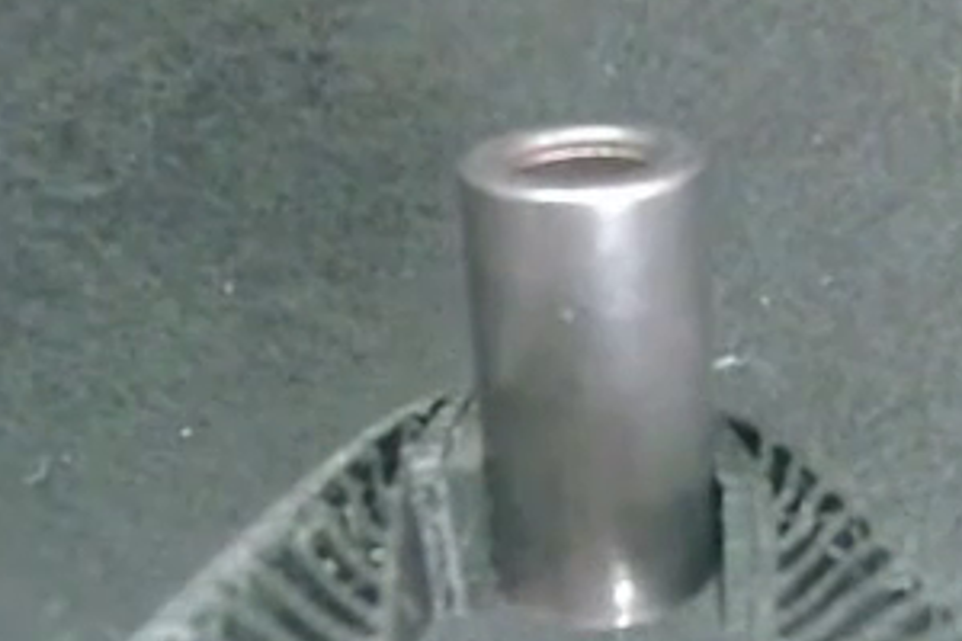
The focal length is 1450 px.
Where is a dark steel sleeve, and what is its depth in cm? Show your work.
Position in the image: (578, 219)
Opposite edges: (479, 382), (706, 371)
Span in pixels = √((706 − 479)² + (382 − 371)²) = 227 px
Actual span ≈ 1.8 cm
Distance from the camera = focal length × actual span ÷ span in pixels = 1450 × 1.8 ÷ 227 = 11.5 cm
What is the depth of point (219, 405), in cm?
18.9
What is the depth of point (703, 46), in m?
0.19
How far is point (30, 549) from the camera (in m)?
0.19
